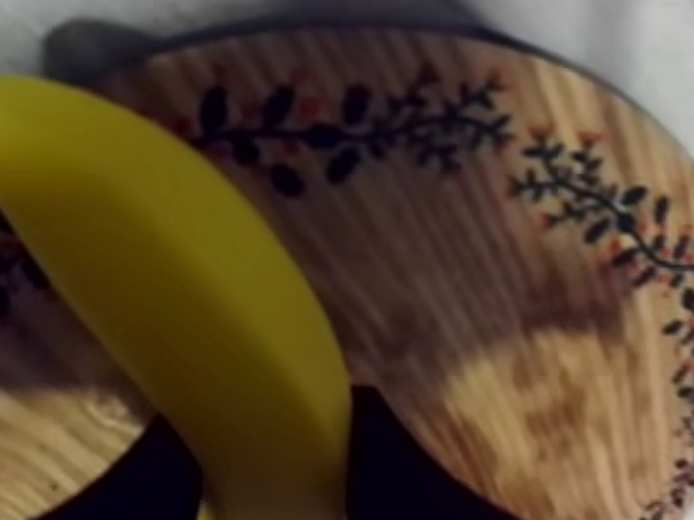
What distance is the yellow banana at pixel (169,312) from the camera at in centimetres?
Answer:
8.6 centimetres from the camera.
What distance is the round wooden board at pixel (509,335) from the camera at in centimetres?
Answer:
14.6 centimetres from the camera.
What distance is pixel (365,125) from the camera at in centimetres?
Answer:
10.8 centimetres from the camera.
What distance is pixel (655,255) from the camera at in centimetres?
Answer:
13.9 centimetres from the camera.
What distance is pixel (435,116) from the camera at in centimetres?
Answer:
10.9 centimetres from the camera.
What distance is pixel (686,473) from the camera at in centimetres?
Answer:
19.3 centimetres from the camera.
How far does pixel (79,169) lie from the point of view of this shot in centimetres?
Answer:
Its depth is about 8.1 centimetres.
Depth of pixel (75,283) from the viewer in centimetres?
Answer:
I'd say 8.6 centimetres.
